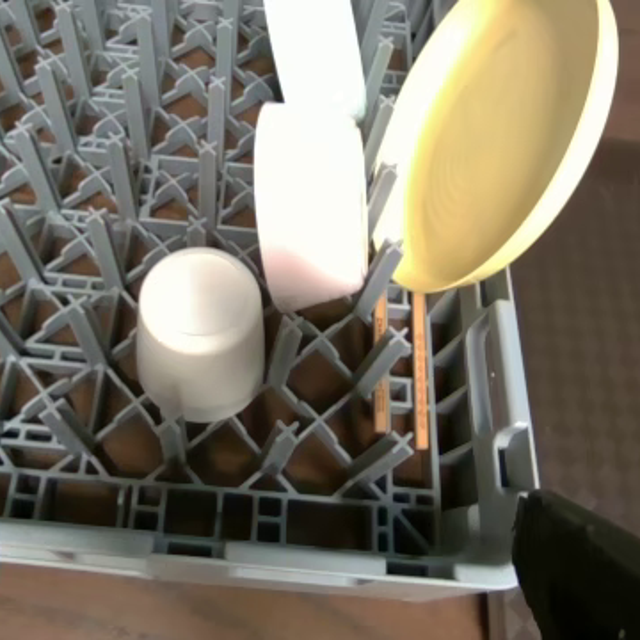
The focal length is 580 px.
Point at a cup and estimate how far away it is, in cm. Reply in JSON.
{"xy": [200, 329], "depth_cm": 26.5}
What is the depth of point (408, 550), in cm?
32.9
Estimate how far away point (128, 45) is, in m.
0.479
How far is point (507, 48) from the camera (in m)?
0.322
